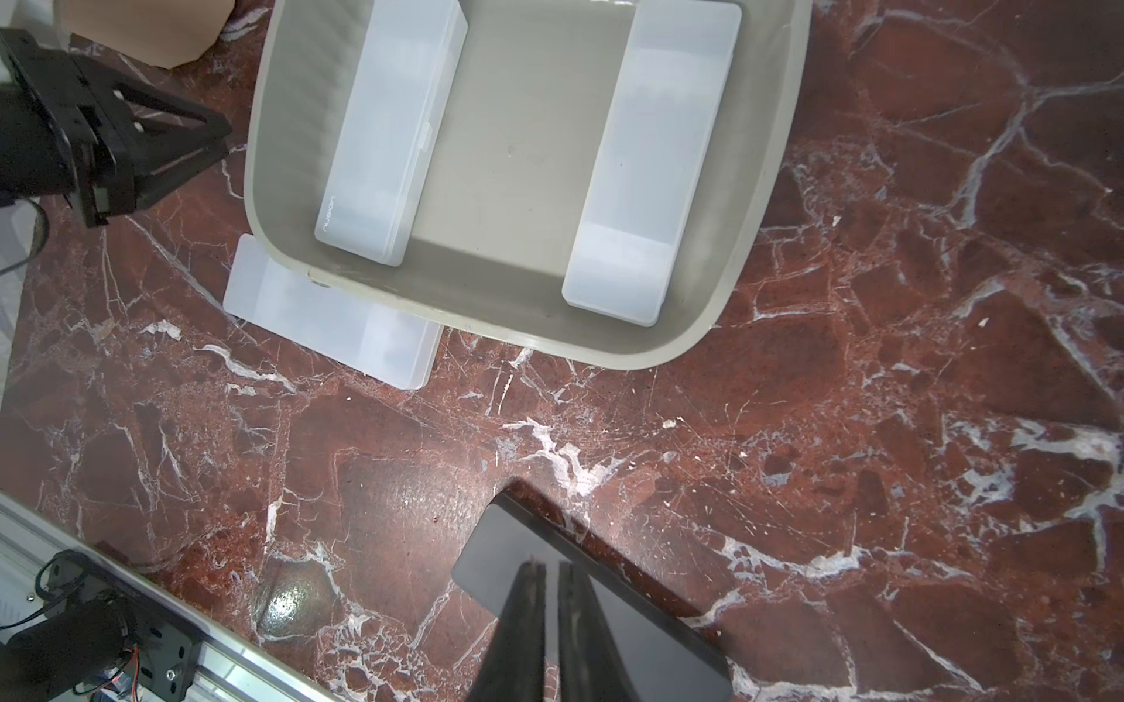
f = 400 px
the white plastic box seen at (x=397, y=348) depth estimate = 308 millimeters.
